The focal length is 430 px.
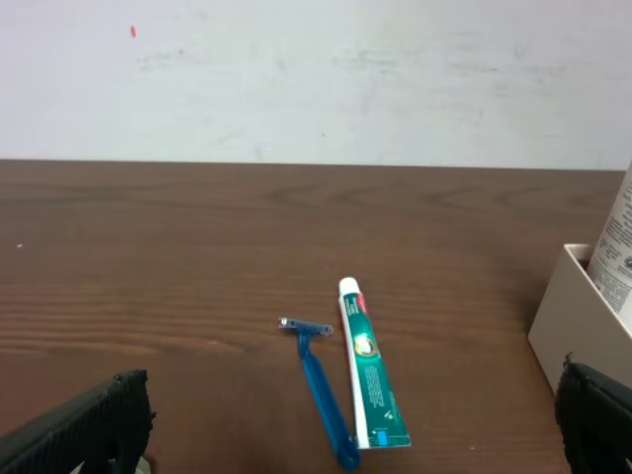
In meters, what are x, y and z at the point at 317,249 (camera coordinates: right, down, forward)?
(0.003, 0.013, 0.436)

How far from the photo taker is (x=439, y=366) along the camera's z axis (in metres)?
0.310

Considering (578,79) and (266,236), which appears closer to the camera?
(266,236)

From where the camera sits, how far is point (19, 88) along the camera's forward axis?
0.554 m

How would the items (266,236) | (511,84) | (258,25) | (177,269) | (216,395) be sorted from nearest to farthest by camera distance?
1. (216,395)
2. (177,269)
3. (266,236)
4. (258,25)
5. (511,84)

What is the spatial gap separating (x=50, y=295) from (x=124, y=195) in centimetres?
18.0

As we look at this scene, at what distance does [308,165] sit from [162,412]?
0.403 metres

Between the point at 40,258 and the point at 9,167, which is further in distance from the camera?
the point at 9,167

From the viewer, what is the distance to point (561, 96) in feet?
1.824

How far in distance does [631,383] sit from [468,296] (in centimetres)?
16.8

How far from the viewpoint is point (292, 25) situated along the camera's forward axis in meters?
0.512

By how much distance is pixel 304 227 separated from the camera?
472mm

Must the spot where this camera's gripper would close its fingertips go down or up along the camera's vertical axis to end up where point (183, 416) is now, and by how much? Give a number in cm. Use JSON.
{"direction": "down", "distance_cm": 8.0}

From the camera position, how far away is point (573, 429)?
0.248 ft

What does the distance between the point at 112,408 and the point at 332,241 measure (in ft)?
1.214

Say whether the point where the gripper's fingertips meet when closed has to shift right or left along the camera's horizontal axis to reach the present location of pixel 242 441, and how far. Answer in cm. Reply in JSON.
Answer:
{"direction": "left", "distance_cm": 5.0}

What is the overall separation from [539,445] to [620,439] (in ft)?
0.770

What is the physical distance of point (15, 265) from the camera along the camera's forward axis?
407 mm

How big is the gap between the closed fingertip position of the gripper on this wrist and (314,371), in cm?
21.8

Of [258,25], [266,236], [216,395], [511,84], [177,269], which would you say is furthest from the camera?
[511,84]

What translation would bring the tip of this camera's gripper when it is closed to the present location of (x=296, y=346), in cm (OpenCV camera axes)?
(-2.0, 4.9, 23.1)

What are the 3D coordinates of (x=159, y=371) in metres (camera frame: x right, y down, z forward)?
(-0.109, 0.095, 0.306)

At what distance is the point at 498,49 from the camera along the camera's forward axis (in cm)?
52.4

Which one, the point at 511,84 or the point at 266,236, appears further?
the point at 511,84

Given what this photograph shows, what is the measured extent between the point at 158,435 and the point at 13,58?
19.91 inches

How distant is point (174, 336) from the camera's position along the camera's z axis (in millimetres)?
335

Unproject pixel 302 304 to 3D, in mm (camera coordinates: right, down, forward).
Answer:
(-11, 58, 366)
